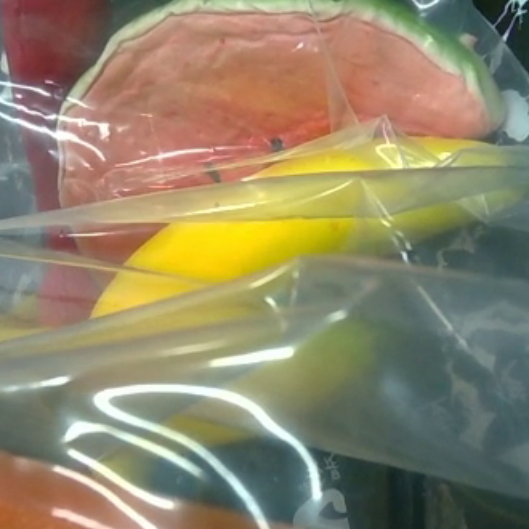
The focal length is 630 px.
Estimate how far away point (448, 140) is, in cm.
13.3
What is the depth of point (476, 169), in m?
0.123
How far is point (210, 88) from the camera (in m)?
0.154
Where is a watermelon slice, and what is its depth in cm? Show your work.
Position in the image: (226, 72)
Endpoints: (63, 109), (460, 41)
Size in the image = sqrt((460 - 63)^2 + (109 - 41)^2) = 403 px
Physical size ≈ 10.2 cm
Depth = focal length * physical size / size in the image = 630 * 10.2 / 403 = 15.9 cm
